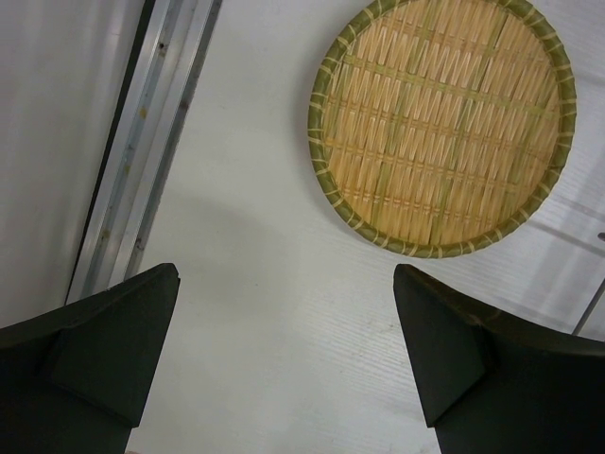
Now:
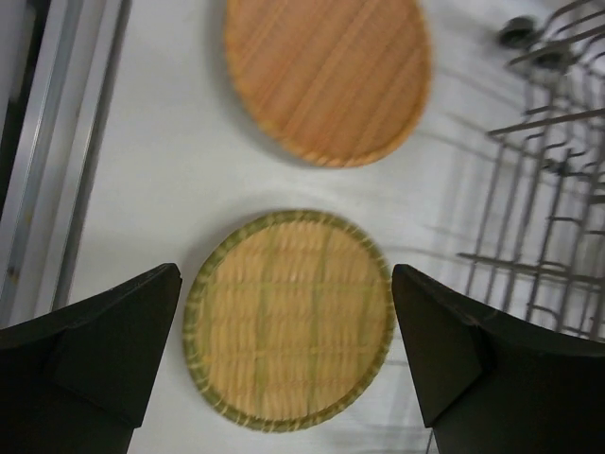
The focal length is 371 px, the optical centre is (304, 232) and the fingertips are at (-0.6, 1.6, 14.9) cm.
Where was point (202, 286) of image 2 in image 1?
[341, 51]
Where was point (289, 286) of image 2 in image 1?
[437, 86]
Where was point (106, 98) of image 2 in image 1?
out of view
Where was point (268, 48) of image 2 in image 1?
out of view
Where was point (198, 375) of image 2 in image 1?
[319, 152]
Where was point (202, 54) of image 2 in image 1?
out of view
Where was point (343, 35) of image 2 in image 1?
out of view
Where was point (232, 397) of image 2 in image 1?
[348, 194]
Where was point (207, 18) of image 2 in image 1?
out of view
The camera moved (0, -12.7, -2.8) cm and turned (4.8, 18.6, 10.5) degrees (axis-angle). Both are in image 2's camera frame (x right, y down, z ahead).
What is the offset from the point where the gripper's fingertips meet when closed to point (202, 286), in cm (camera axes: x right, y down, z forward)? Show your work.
Match in image 1: (341, 51)
Lens distortion: small
Without the rotation = (341, 51) rotated by (-4.8, -18.6, -10.5) degrees = (189, 90)
Disparity in y = 90 − 286 = -196 px
Pixels from centre = 90 − 232 = -142 px
Depth = (focal length × move down − pixels from centre × move ahead) ÷ disparity = (371 × (-12.7) − (-142) × (-2.8)) ÷ (-196) = (-4711.7 − 397.6) ÷ (-196) = -5109.3 ÷ (-196) = 26.1 cm
Right of the camera = (x − centre x) × depth ÷ focal length = (202 − 304) × 26.1 ÷ 371 = -7.2 cm
Down from the camera = (y − centre y) × depth ÷ focal length = (286 − 232) × 26.1 ÷ 371 = 3.8 cm
From the fingertips = (right, down, depth) − fingertips = (-7.2, 3.8, 26.1) − (-0.6, 1.6, 14.9) = (-6.6, 2.2, 11.2) cm
Between the fingers? no
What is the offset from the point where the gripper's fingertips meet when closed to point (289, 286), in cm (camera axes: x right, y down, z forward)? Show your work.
Match in image 1: (437, 86)
Lens distortion: small
Without the rotation = (437, 86) rotated by (-4.8, -18.6, -10.5) degrees = (287, 117)
Disparity in y = 117 − 286 = -169 px
Pixels from centre = 117 − 232 = -115 px
Depth = (focal length × move down − pixels from centre × move ahead) ÷ disparity = (371 × (-12.7) − (-115) × (-2.8)) ÷ (-169) = (-4711.7 − 322) ÷ (-169) = -5033.7 ÷ (-169) = 29.8 cm
Right of the camera = (x − centre x) × depth ÷ focal length = (289 − 304) × 29.8 ÷ 371 = -1.2 cm
Down from the camera = (y − centre y) × depth ÷ focal length = (286 − 232) × 29.8 ÷ 371 = 4.3 cm
From the fingertips = (right, down, depth) − fingertips = (-1.2, 4.3, 29.8) − (-0.6, 1.6, 14.9) = (-0.6, 2.7, 14.9) cm
Between the fingers? no
